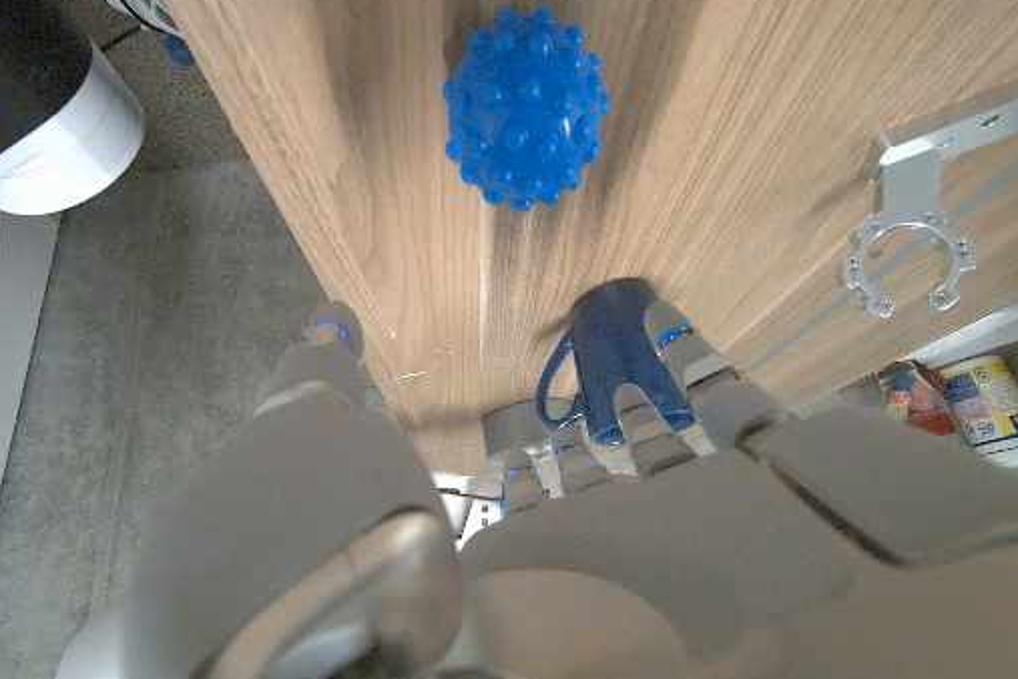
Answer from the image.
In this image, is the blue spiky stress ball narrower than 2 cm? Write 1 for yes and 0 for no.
0

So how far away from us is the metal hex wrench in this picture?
24.9 cm

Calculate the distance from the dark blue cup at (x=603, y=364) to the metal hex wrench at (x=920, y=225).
18.7 cm

